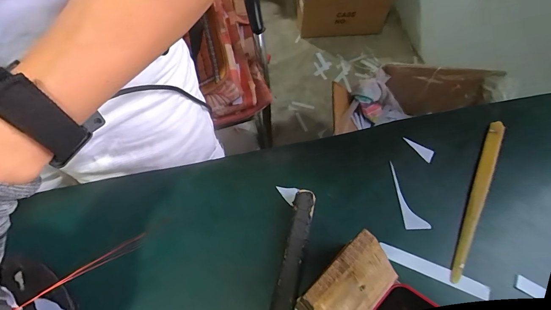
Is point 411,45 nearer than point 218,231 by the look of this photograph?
No

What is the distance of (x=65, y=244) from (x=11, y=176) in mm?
189

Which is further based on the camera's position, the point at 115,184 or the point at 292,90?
the point at 292,90

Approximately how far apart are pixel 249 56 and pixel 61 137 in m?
0.609

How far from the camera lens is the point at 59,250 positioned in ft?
1.069

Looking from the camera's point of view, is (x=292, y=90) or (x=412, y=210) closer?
(x=412, y=210)

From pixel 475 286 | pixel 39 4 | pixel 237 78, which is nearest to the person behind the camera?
pixel 39 4

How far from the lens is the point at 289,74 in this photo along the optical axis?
1.373 m

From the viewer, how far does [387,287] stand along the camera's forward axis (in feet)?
0.915

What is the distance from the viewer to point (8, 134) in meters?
0.169

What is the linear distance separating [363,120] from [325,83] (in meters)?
0.416

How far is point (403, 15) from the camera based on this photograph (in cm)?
141.6

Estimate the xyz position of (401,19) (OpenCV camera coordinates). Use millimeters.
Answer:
(569, -613, 1427)

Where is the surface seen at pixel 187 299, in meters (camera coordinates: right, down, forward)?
(-0.085, 0.139, 0.305)

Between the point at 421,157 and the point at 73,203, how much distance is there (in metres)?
0.402

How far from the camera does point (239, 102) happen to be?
69.4cm

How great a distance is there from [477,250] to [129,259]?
1.208 feet

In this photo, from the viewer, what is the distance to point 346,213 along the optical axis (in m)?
0.345

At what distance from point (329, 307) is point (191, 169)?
0.676ft

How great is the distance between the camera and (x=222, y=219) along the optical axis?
0.339 m

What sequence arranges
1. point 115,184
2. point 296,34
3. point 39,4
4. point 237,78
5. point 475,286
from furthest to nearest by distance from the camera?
1. point 296,34
2. point 237,78
3. point 115,184
4. point 475,286
5. point 39,4

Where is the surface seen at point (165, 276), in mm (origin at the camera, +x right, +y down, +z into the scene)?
(-109, 120, 312)

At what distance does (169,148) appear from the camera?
0.382 meters
